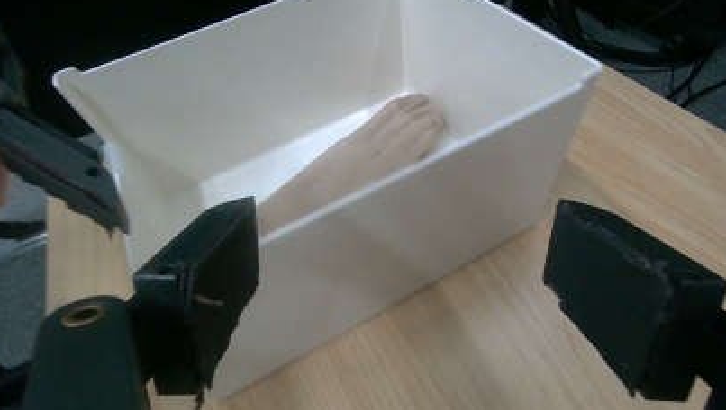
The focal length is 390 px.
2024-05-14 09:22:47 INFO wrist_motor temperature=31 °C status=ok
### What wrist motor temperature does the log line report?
The log line reports a wrist motor temperature of 31 °C.

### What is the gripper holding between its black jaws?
The gripper doesn't appear to be holding anything.

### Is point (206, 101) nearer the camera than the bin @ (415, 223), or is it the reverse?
the bin @ (415, 223)

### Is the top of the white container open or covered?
The top of the white container is open.

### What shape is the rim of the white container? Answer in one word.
Rectangular

